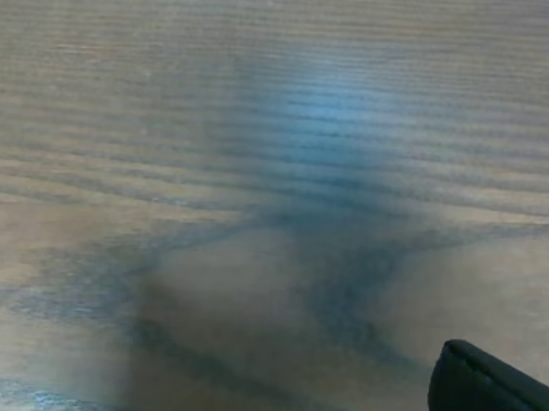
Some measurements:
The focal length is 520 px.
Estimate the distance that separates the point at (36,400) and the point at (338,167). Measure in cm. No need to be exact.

15 cm

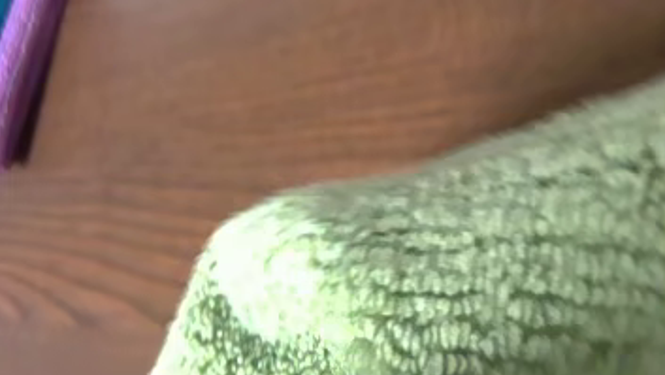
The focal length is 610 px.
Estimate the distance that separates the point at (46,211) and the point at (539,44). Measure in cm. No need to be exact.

34 cm

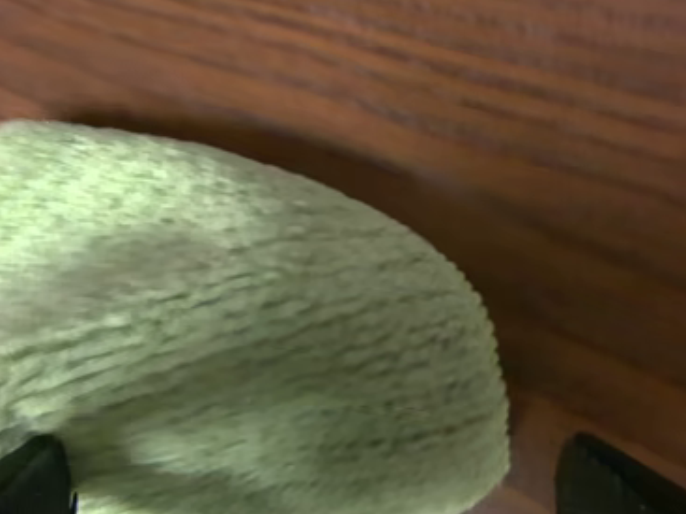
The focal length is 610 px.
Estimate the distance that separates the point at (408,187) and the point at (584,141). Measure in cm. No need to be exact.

4 cm

